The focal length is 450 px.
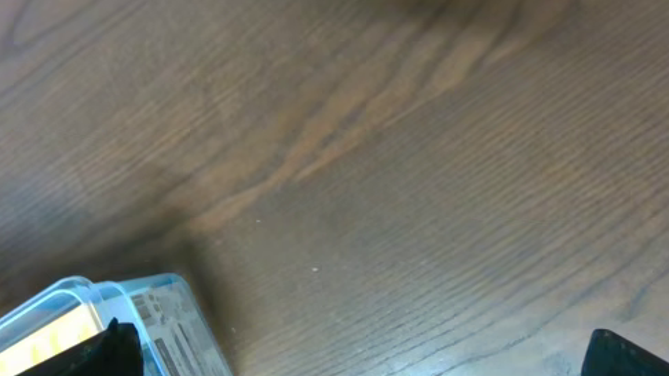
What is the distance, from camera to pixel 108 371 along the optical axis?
0.085 m

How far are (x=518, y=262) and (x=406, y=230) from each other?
7.4 centimetres

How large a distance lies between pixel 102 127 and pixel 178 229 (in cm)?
11.0

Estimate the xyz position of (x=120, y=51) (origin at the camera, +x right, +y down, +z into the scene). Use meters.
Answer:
(-0.173, -0.111, 0.375)

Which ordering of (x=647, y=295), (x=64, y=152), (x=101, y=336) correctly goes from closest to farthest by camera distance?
1. (x=101, y=336)
2. (x=647, y=295)
3. (x=64, y=152)

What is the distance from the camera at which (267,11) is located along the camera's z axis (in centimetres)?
33.4

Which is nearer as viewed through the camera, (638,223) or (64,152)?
(638,223)

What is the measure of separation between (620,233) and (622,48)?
0.111 metres

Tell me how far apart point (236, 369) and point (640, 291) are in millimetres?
283

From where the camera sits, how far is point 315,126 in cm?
32.1

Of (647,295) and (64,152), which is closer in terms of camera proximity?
(647,295)

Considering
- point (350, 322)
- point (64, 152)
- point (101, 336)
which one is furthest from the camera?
point (64, 152)

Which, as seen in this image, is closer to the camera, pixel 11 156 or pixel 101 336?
pixel 101 336

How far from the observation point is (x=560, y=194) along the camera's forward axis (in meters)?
0.269

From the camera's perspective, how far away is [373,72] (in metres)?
0.308

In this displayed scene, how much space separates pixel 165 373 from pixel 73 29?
0.294 m

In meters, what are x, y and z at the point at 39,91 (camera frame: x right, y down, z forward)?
(-0.255, -0.083, 0.403)

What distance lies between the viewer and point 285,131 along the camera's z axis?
0.329m

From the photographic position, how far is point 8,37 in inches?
16.27

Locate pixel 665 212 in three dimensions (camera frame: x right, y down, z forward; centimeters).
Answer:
(19.6, 1.5, 25.0)

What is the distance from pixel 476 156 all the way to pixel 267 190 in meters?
0.151

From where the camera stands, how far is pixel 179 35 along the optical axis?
0.357m

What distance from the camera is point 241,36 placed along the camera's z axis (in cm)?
34.0
